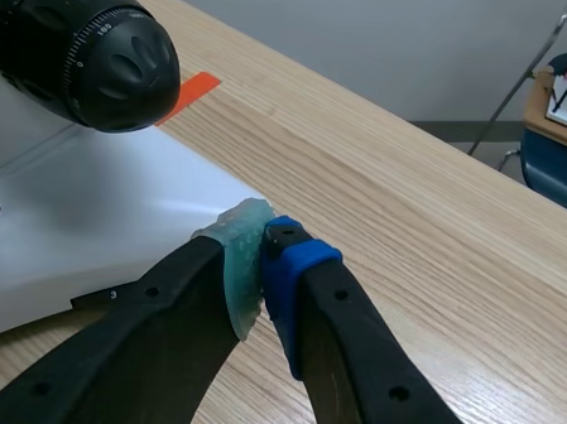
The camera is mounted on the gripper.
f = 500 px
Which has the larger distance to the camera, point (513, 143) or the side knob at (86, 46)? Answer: Point (513, 143).
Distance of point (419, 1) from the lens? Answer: About 44.4 inches.
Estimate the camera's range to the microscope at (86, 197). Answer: About 9.4 inches.
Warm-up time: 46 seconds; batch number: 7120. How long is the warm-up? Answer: 46 seconds
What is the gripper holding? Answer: The gripper isn't holding anything; its fingertips are closed together.
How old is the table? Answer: Can't tell from the photo.
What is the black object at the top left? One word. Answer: Knob
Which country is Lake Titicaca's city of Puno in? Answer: Peru
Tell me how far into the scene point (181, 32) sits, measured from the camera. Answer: About 17.0 inches.
